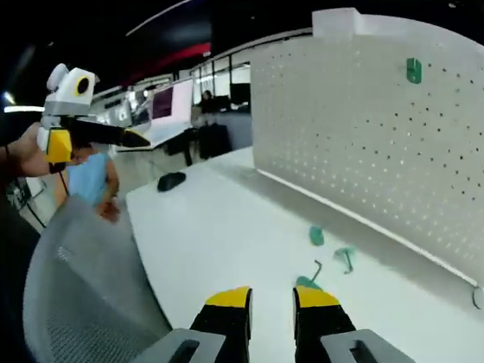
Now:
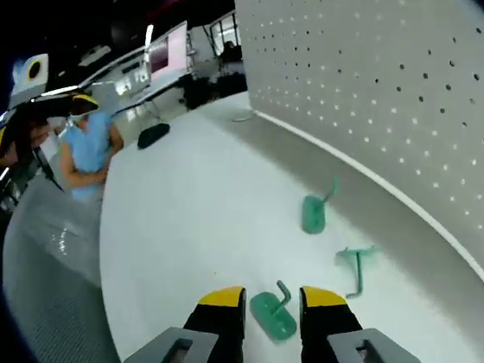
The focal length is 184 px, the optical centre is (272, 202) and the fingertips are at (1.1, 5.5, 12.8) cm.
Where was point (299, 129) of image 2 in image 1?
[297, 185]
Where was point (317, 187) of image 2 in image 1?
[315, 221]
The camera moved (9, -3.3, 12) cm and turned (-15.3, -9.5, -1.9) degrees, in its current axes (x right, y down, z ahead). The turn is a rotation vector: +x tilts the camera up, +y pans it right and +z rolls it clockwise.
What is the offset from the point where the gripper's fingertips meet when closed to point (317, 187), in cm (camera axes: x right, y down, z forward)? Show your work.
Same point in image 1: (315, 221)
Lens distortion: small
Corrected for the turn = (315, 221) rotated by (15.3, 9.5, 1.9) degrees = (350, 173)
Parallax in x = 350 − 317 = 33 px
Pixels from centre = 350 − 272 = 78 px
Depth = (focal length × move right − pixels from centre × move ahead) ÷ parallax = (184 × 9 − 78 × 12) ÷ 33 = (1656 − 936) ÷ 33 = 720 ÷ 33 = 21.8 cm
Right of the camera = (x − centre x) × depth ÷ focal length = (317 − 272) × 21.8 ÷ 184 = 5.3 cm
Down from the camera = (y − centre y) × depth ÷ focal length = (187 − 202) × 21.8 ÷ 184 = -1.8 cm
Offset = (right, down, depth) − fingertips = (5.3, -1.8, 21.8) − (1.1, 5.5, 12.8) = (4.2, -7.3, 9.0) cm
Would the fingertips close on that exact spot? no
